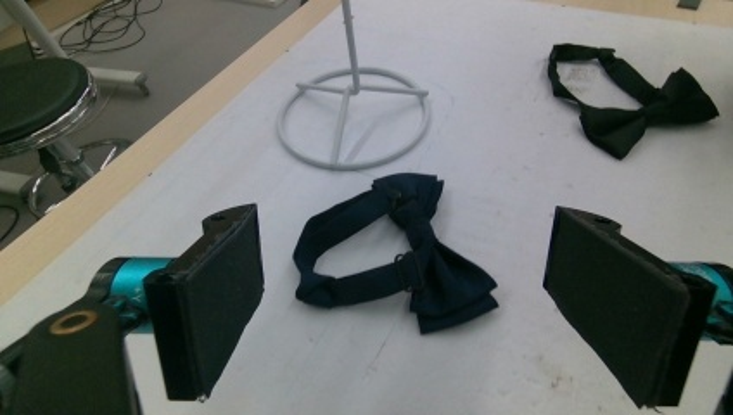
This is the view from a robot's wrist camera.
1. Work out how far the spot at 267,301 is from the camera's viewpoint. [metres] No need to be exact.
0.24 metres
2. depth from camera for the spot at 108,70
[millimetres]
1542 millimetres
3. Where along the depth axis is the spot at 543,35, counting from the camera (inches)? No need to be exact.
15 inches
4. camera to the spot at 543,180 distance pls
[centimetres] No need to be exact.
28 centimetres
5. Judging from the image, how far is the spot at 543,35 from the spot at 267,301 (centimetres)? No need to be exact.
38 centimetres
